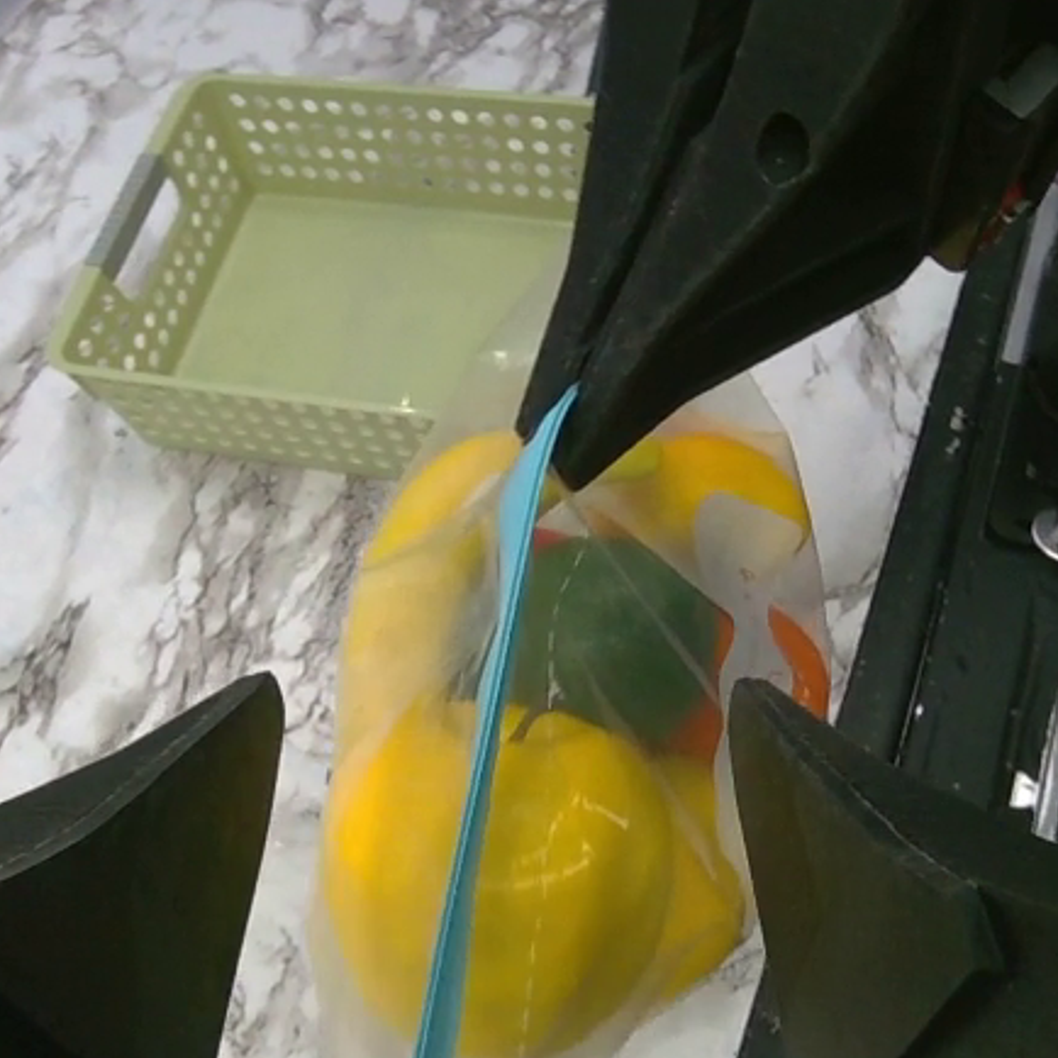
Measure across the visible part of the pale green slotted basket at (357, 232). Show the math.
Physical size ≈ 21.6 cm
Edges: (287, 461), (341, 85)
Size in the image = √((341 - 287)² + (461 - 85)²) = 380 px
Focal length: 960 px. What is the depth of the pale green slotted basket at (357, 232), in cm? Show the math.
Depth = focal length × physical size / size in the image = 960 × 21.6 / 380 = 54.6 cm
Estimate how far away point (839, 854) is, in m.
0.094
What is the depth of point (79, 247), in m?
0.605
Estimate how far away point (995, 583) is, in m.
0.462
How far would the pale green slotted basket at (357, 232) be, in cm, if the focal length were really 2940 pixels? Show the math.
Depth = focal length × physical size / size in the image = 2940 × 21.6 / 380 = 167.1 cm
